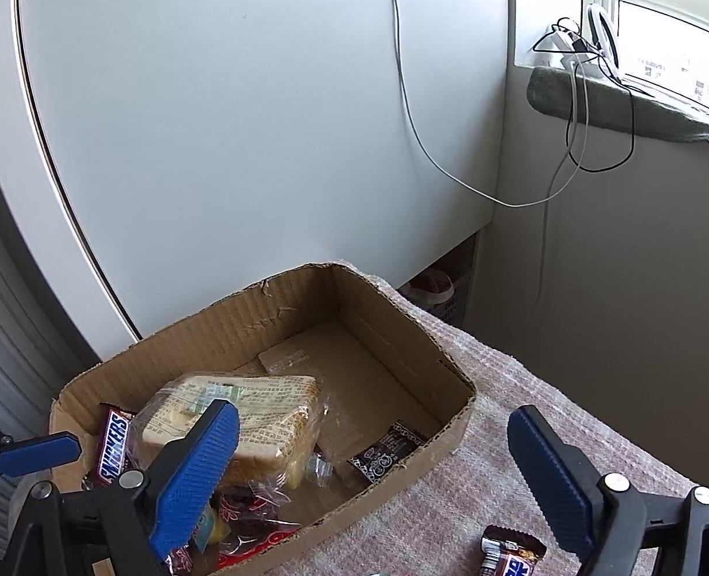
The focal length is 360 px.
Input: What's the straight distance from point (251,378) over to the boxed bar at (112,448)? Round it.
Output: 12 cm
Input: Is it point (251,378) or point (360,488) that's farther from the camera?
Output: Point (251,378)
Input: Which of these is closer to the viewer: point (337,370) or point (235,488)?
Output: Point (235,488)
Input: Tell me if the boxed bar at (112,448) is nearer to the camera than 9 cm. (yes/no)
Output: No
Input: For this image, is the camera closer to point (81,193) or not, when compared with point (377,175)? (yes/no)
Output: Yes
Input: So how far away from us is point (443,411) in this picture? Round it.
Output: 22 cm
